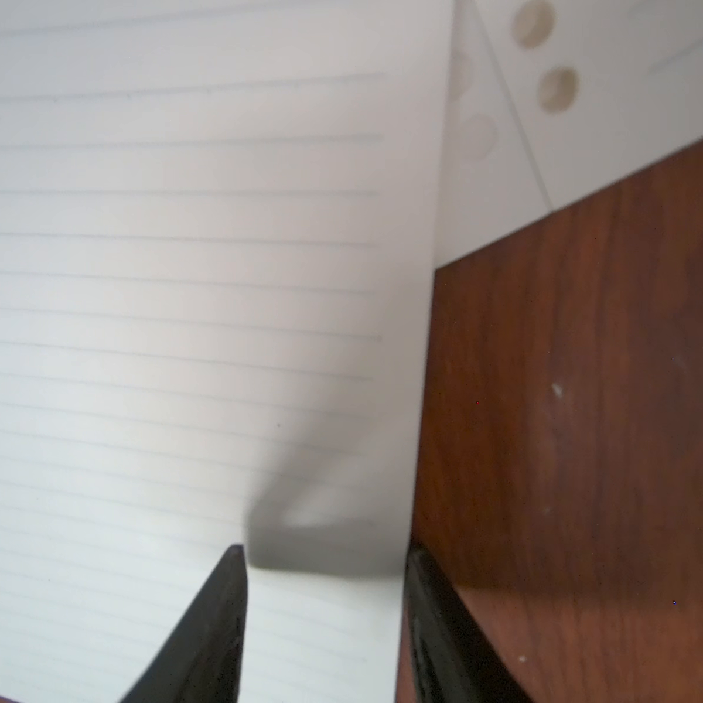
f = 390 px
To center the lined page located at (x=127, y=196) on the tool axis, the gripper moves 4.2 cm to the left and 7.8 cm up.
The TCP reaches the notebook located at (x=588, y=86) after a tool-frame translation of 3.7 cm to the right, 9.4 cm up and 0.7 cm forward.
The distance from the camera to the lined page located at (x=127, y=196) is 7.7 cm.
